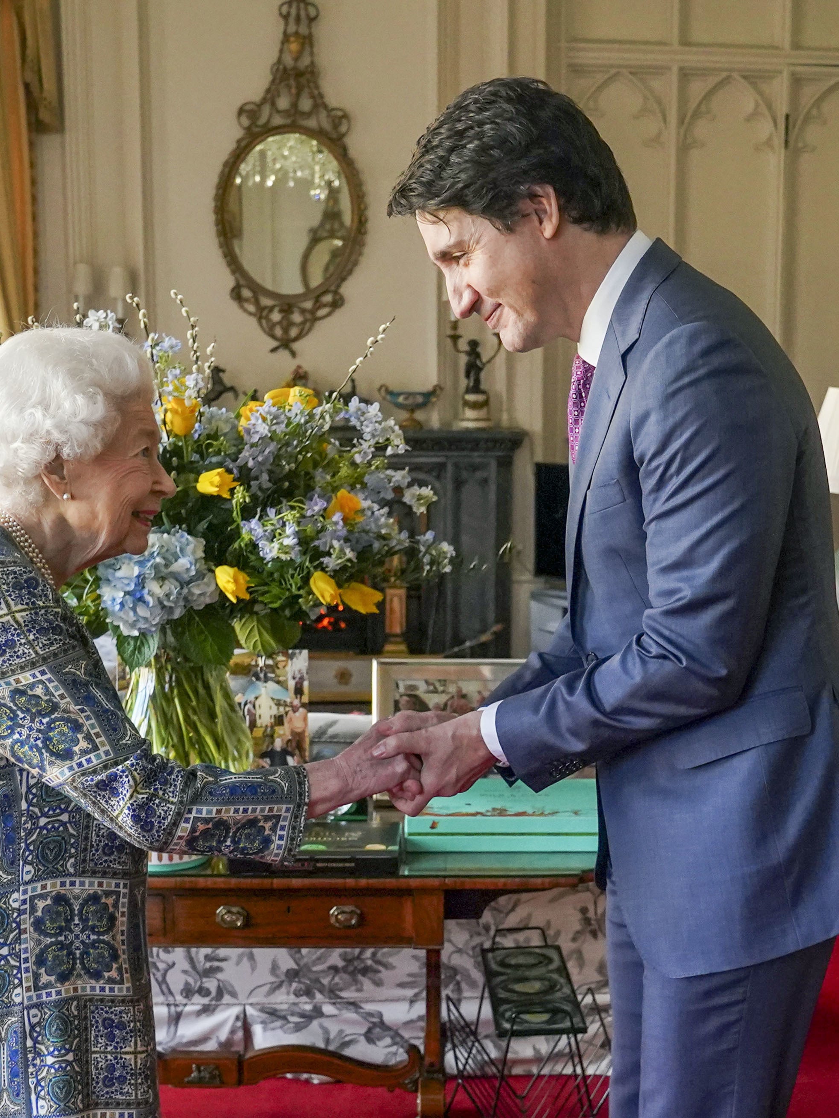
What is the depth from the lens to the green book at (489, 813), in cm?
242.8
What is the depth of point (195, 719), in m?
2.336
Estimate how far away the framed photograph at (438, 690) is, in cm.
265.4
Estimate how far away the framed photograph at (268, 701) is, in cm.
247.5
